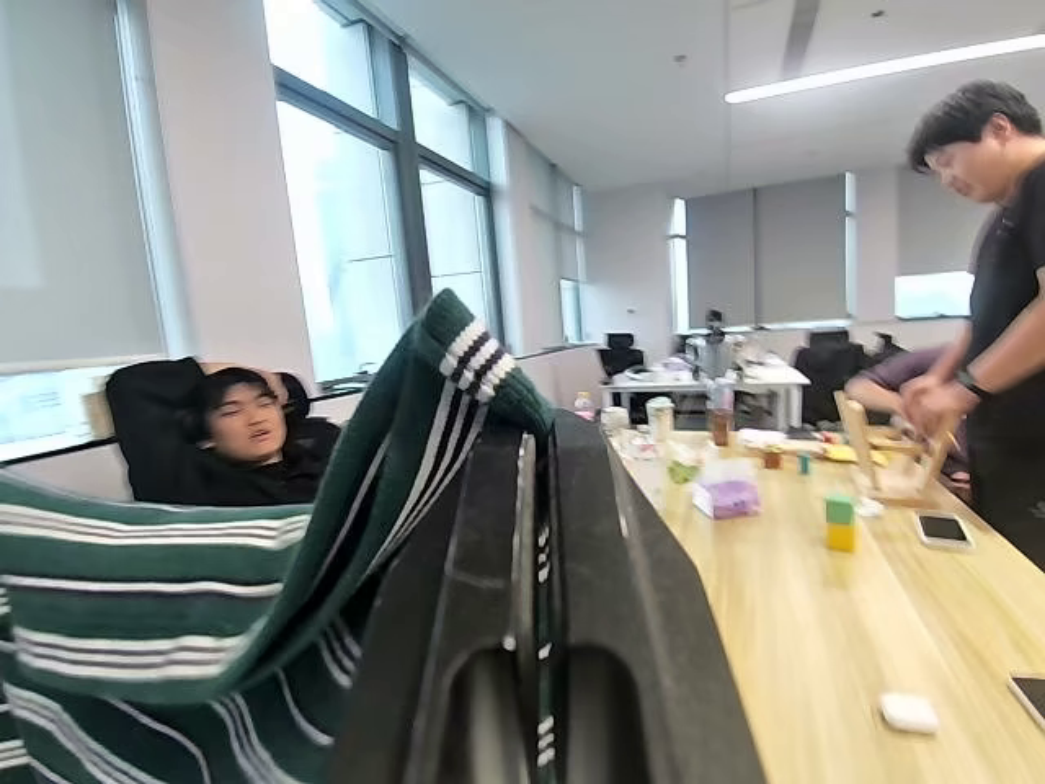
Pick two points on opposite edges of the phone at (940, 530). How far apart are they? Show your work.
Real span ≈ 8.0 cm
Opposite edges: (920, 530), (964, 530)
Span in the image = 964 - 920 = 44 px
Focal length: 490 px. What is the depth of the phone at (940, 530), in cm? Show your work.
Depth = focal length · real span / span in the image = 490 · 8.0 / 44 = 89.1 cm
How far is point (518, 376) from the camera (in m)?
0.08
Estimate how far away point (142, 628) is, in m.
0.11
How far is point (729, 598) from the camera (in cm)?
65.4
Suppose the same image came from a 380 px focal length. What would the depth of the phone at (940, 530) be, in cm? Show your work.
Depth = focal length · real span / span in the image = 380 · 8.0 / 44 = 69.1 cm
